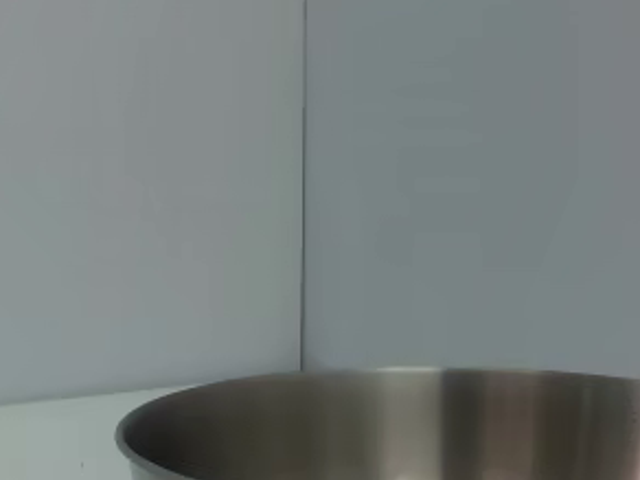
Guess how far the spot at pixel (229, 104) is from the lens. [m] 0.988 m
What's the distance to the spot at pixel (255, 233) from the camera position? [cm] 101.1 cm
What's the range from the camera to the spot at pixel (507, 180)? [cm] 84.6 cm
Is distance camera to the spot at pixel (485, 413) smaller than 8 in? no
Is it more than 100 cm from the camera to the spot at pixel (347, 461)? no
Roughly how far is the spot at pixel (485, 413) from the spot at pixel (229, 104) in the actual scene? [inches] 21.1 in
